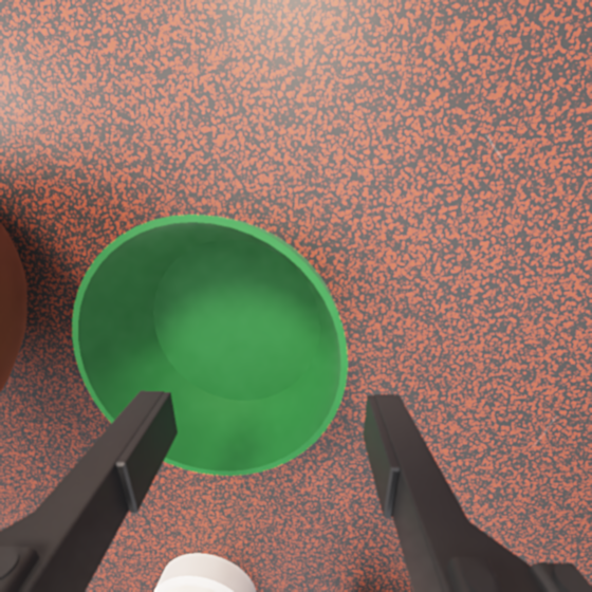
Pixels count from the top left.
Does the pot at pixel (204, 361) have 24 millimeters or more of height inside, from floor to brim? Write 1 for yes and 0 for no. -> 1
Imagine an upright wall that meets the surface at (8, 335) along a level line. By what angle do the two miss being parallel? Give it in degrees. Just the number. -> 28
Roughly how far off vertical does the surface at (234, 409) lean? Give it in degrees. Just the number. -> 24
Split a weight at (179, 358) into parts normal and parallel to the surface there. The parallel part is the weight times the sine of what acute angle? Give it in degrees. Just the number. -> 0
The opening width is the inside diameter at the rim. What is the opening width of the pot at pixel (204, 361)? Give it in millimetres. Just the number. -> 131
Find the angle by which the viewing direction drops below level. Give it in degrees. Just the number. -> 74
